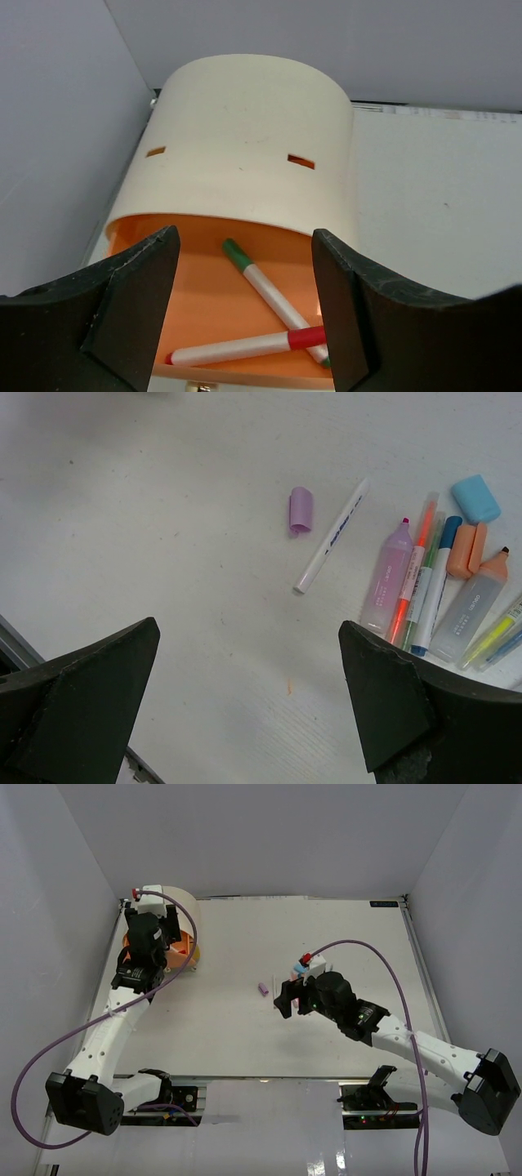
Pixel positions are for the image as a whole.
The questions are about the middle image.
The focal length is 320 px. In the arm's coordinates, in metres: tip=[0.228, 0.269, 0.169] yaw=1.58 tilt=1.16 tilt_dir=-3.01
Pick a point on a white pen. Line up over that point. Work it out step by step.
White pen: at (332, 537)
Where the gripper would land: (299, 651)
Offset right in the picture ≈ 0.035 m
Offset up in the picture ≈ 0.103 m
Picture right, in the arm's axes = (cos(yaw), sin(yaw)) = (cos(1.58), sin(1.58)) = (-0.009, 1.000)
Picture up, in the arm's axes = (-sin(yaw), cos(yaw)) = (-1.000, -0.009)
Move = offset right × picture right + offset up × picture up = 0.035 × (-0.009, 1.000) + 0.103 × (-1.000, -0.009) = (-0.103, 0.034) m
Goal = tip + move = (0.228, 0.269) + (-0.103, 0.034) = (0.125, 0.303) m
Length of the move = √((-0.103)² + 0.034²) = 0.108 m
Already lined up (within 0.02 m)? 0.108 ≥ 0.02, so no
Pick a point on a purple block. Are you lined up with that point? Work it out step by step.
Purple block: at (301, 510)
Where the gripper would land: (299, 651)
Offset right in the picture ≈ 0.008 m
Offset up in the picture ≈ 0.127 m
Picture right, in the arm's axes = (cos(yaw), sin(yaw)) = (cos(1.58), sin(1.58)) = (-0.009, 1.000)
Picture up, in the arm's axes = (-sin(yaw), cos(yaw)) = (-1.000, -0.009)
Move = offset right × picture right + offset up × picture up = 0.008 × (-0.009, 1.000) + 0.127 × (-1.000, -0.009) = (-0.127, 0.007) m
Goal = tip + move = (0.228, 0.269) + (-0.127, 0.007) = (0.101, 0.276) m
Length of the move = √((-0.127)² + 0.007²) = 0.127 m
Lined up (within 0.02 m)? 0.127 ≥ 0.02, so no
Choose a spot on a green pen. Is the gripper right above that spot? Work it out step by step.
Green pen: at (430, 555)
Where the gripper would land: (299, 651)
Offset right in the picture ≈ 0.116 m
Offset up in the picture ≈ 0.078 m
Picture right, in the arm's axes = (cos(yaw), sin(yaw)) = (cos(1.58), sin(1.58)) = (-0.009, 1.000)
Picture up, in the arm's axes = (-sin(yaw), cos(yaw)) = (-1.000, -0.009)
Move = offset right × picture right + offset up × picture up = 0.116 × (-0.009, 1.000) + 0.078 × (-1.000, -0.009) = (-0.079, 0.115) m
Goal = tip + move = (0.228, 0.269) + (-0.079, 0.115) = (0.149, 0.384) m
Length of the move = √((-0.079)² + 0.115²) = 0.140 m
Lined up (within 0.02 m)? 0.140 ≥ 0.02, so no
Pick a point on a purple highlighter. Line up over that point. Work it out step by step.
Purple highlighter: at (387, 578)
Where the gripper would land: (299, 651)
Offset right in the picture ≈ 0.080 m
Offset up in the picture ≈ 0.059 m
Picture right, in the arm's axes = (cos(yaw), sin(yaw)) = (cos(1.58), sin(1.58)) = (-0.009, 1.000)
Picture up, in the arm's axes = (-sin(yaw), cos(yaw)) = (-1.000, -0.009)
Move = offset right × picture right + offset up × picture up = 0.080 × (-0.009, 1.000) + 0.059 × (-1.000, -0.009) = (-0.060, 0.079) m
Goal = tip + move = (0.228, 0.269) + (-0.060, 0.079) = (0.168, 0.348) m
Length of the move = √((-0.060)² + 0.079²) = 0.099 m
Already lined up (within 0.02 m)? 0.099 ≥ 0.02, so no
